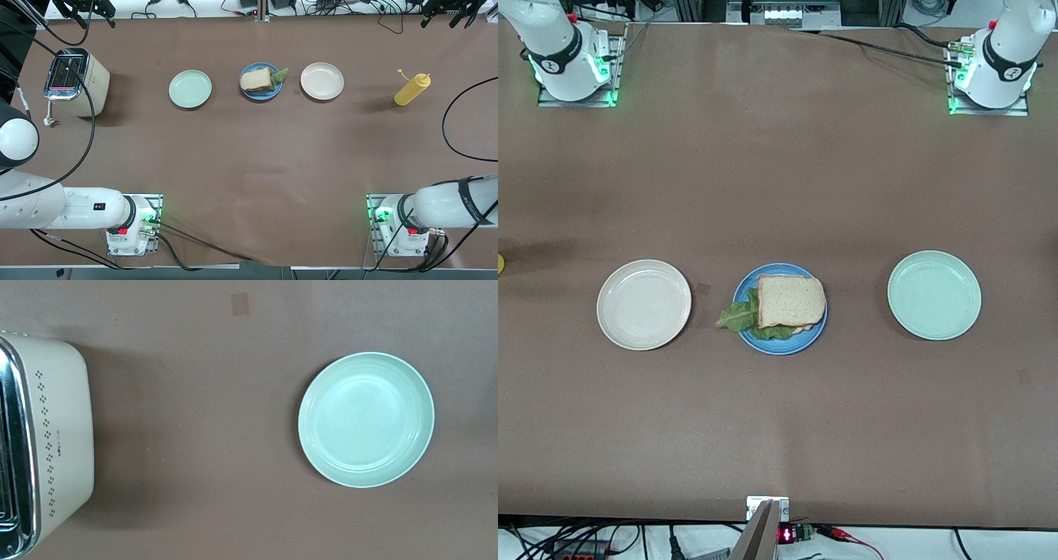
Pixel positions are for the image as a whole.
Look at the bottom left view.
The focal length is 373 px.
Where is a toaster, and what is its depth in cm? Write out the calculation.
Pixel: (46, 442)
Opposite edges: (13, 334), (13, 558)
Apparent size = 558 − 334 = 224 px
True size ≈ 24.0 cm
Depth = focal length × true size / apparent size = 373 × 24.0 / 224 = 40.0 cm
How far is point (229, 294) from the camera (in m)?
0.523
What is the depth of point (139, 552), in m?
0.593
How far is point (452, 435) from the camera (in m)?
0.564
